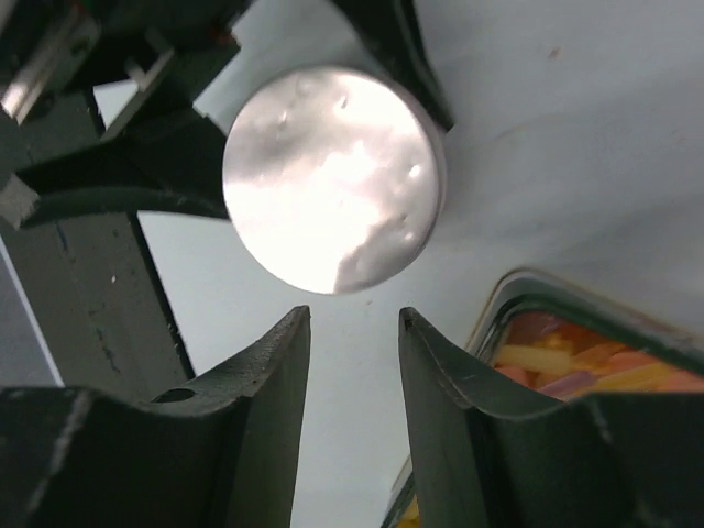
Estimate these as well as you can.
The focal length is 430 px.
<question>Determine the axial distance between the fingertips and the round silver lid. Measure in inches. Format: JSON</question>
<answer>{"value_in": 1.4}</answer>
<question>aim check on the round silver lid, tolerance 0.7 inches
Format: JSON</question>
<answer>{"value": false}</answer>
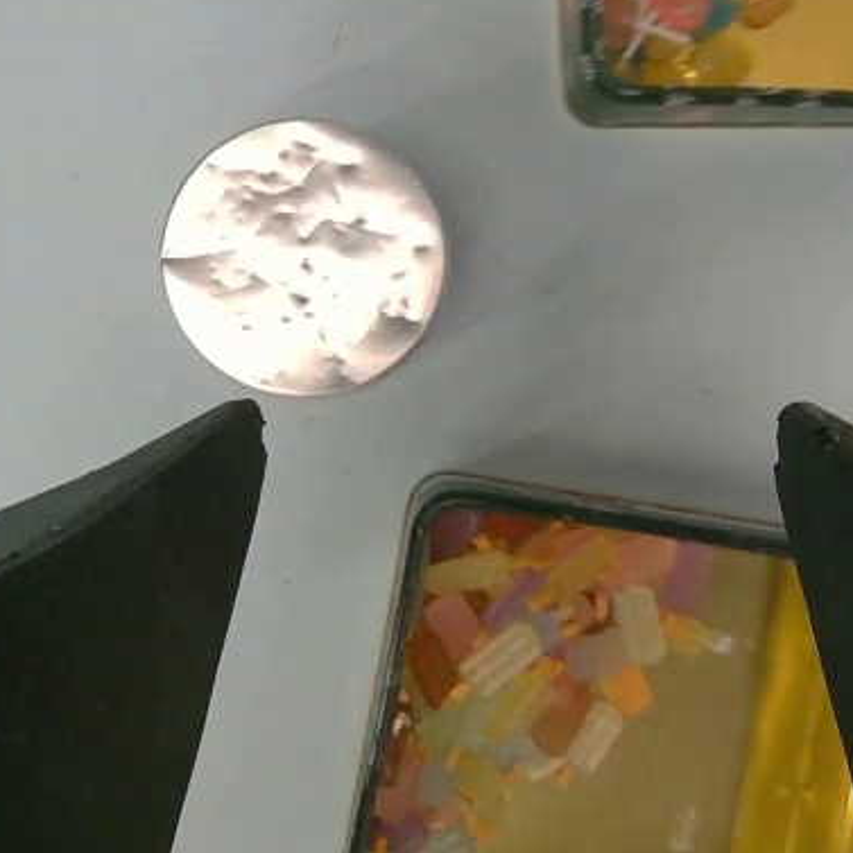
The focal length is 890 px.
<question>Determine the axial distance between the fingertips and the round silver lid. Measure in inches. Format: JSON</question>
<answer>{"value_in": 3.9}</answer>
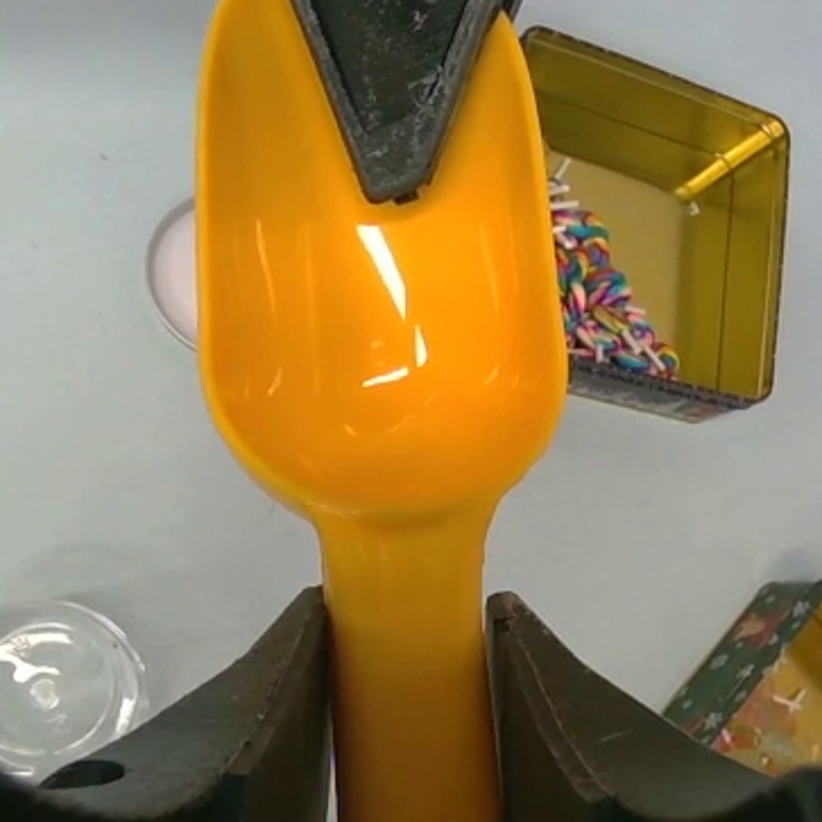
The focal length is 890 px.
<question>Determine the axial distance between the fingertips and the scoop. Measure in inches. Format: JSON</question>
<answer>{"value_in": 1.7}</answer>
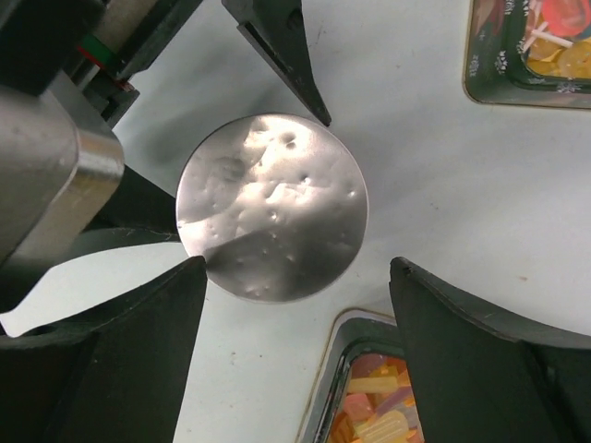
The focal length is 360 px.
<question>Determine the axial distance between the fingertips and the round silver lid. Measure in inches. Format: JSON</question>
<answer>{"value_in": 0.9}</answer>
